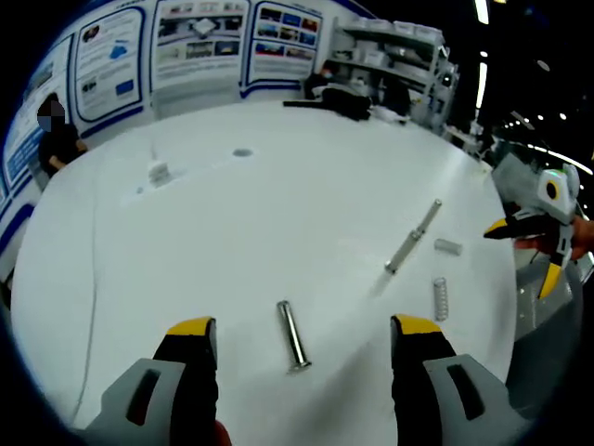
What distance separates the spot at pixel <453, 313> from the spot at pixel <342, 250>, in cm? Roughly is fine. about 16 cm
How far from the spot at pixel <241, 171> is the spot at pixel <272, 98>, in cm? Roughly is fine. about 221 cm
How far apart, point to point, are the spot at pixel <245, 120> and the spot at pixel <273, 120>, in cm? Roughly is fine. about 9 cm
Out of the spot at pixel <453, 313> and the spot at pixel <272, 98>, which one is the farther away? the spot at pixel <272, 98>
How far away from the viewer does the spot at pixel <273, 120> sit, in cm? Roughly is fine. about 57 cm
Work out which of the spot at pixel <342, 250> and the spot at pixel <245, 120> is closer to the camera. the spot at pixel <342, 250>
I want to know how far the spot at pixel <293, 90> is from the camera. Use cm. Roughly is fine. about 206 cm
